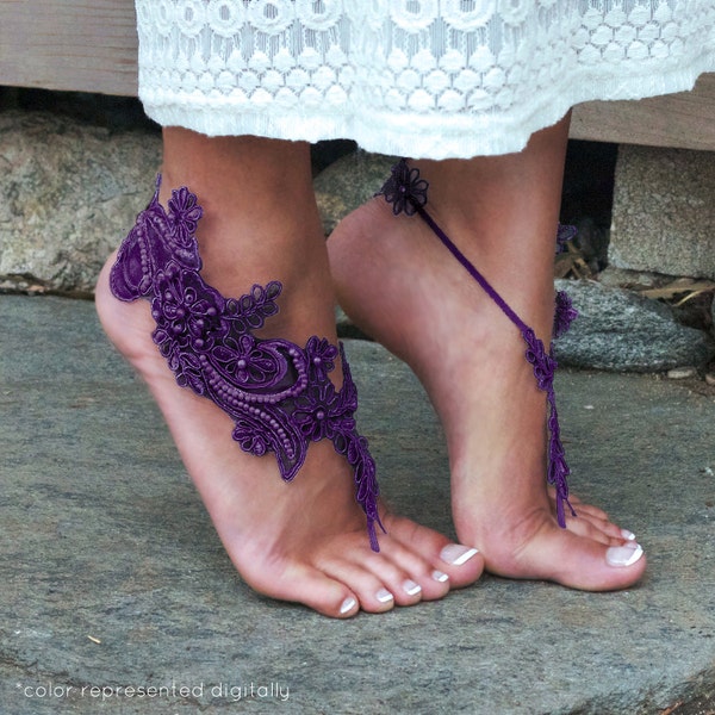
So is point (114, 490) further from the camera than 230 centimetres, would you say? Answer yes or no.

No

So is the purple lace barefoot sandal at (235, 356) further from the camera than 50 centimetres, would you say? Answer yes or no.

Yes

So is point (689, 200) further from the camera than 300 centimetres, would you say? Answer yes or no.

No

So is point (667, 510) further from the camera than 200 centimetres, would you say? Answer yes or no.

No

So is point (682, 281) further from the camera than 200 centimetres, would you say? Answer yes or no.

No

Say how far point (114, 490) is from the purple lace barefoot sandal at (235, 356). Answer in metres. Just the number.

0.17

